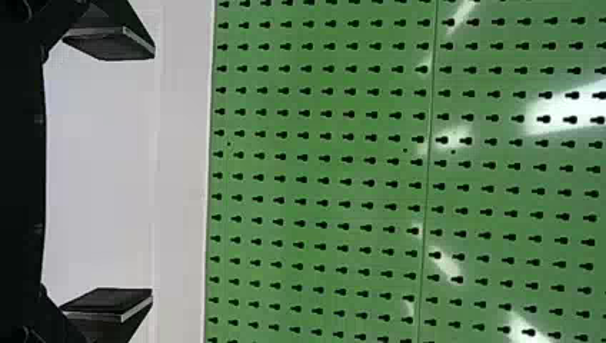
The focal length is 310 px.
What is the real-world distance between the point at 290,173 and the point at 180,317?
434 mm

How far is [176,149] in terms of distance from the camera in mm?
600

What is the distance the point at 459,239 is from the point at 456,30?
0.445 m

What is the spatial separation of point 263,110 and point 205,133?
14.5 cm

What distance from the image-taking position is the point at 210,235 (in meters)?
0.734

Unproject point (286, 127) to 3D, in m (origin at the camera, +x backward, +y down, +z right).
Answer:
(-0.704, -0.106, -0.041)

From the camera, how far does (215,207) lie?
73.2 centimetres

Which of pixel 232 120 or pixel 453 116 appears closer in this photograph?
pixel 453 116

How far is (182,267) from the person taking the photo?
0.653 meters

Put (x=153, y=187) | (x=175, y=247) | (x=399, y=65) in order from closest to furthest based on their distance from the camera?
(x=153, y=187), (x=175, y=247), (x=399, y=65)

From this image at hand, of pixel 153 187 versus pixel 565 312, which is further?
pixel 565 312

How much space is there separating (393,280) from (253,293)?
32.3 centimetres

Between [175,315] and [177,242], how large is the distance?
233 mm

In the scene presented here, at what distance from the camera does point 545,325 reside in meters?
0.640

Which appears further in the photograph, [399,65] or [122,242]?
[399,65]

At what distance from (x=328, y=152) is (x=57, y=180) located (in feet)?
1.583

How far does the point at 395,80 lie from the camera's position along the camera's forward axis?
669 mm

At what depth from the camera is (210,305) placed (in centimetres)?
73.8

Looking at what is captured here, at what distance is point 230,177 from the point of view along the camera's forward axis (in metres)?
0.725

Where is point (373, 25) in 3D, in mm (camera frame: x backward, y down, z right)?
(-677, -330, 153)

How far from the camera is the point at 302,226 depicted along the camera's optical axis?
708 millimetres

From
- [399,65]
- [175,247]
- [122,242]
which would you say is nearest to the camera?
[122,242]

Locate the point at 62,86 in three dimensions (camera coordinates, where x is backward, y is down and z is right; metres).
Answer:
(-0.357, -0.103, -0.284)
